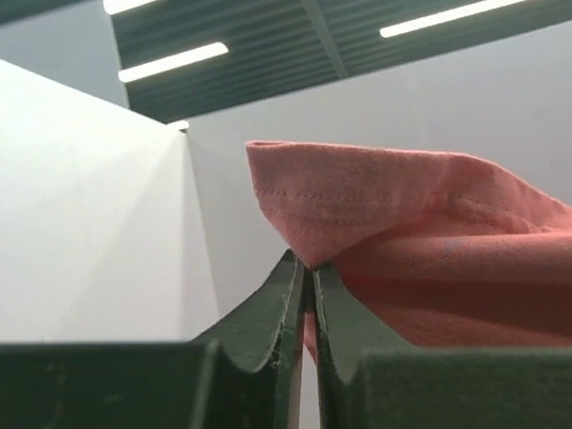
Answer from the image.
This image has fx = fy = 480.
Could you check which is nearer to the camera, the point at (322, 59) or the shirt at (480, 259)? Answer: The shirt at (480, 259).
Work out how far the point at (249, 344) is from the shirt at (480, 259). Answer: About 3.0 in.
In this picture, how far from the camera is the point at (249, 344)? Answer: About 3.1 in.
